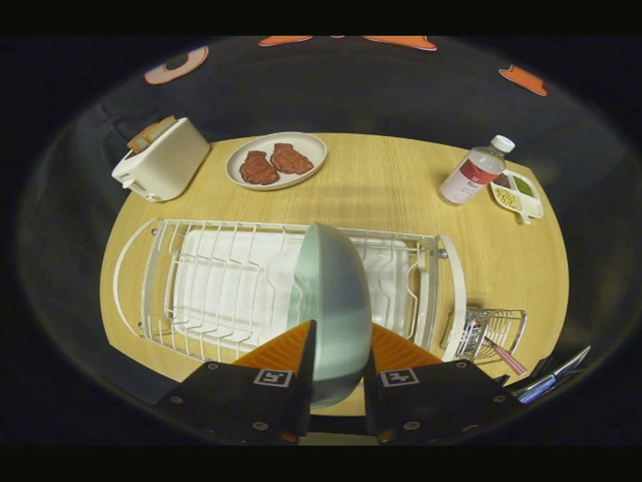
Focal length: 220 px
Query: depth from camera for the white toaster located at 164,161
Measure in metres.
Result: Approx. 0.306 m
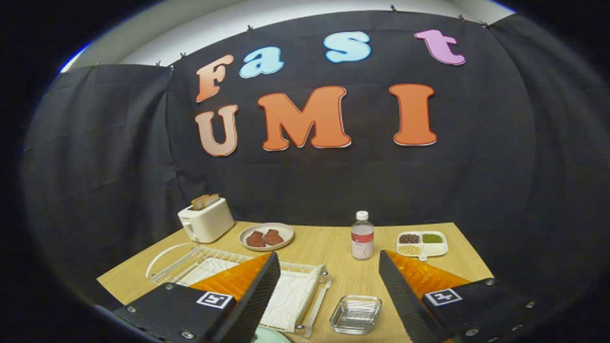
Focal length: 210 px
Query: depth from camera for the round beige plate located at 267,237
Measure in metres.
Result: Approx. 0.691 m
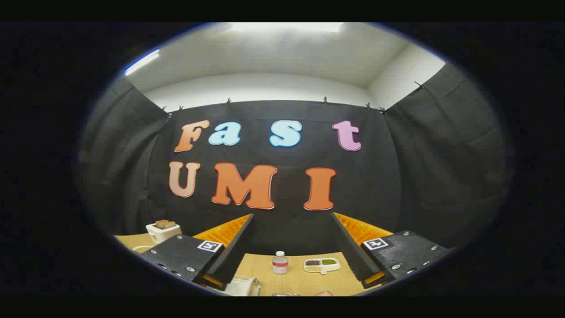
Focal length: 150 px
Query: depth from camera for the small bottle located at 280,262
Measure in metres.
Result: Approx. 0.378 m
